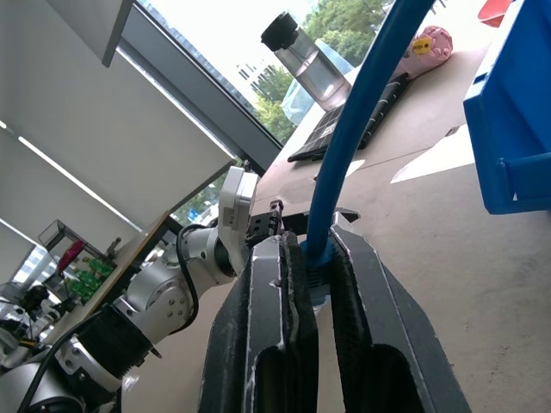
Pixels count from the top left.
The estimated depth of pixel (472, 348) from the camera is 6.8 inches.
Pixel (476, 336) lies at roughly 6.9 inches from the camera.
The Euclidean distance from pixel (396, 16) to pixel (472, 348) measures 6.9 inches.
Measured from the camera, the farther of pixel (540, 194) and pixel (529, 220) is pixel (529, 220).
The estimated depth of pixel (396, 16) from the camera is 2.4 inches.
Looking at pixel (507, 163) and pixel (399, 184), what sits nearer the lens is pixel (507, 163).
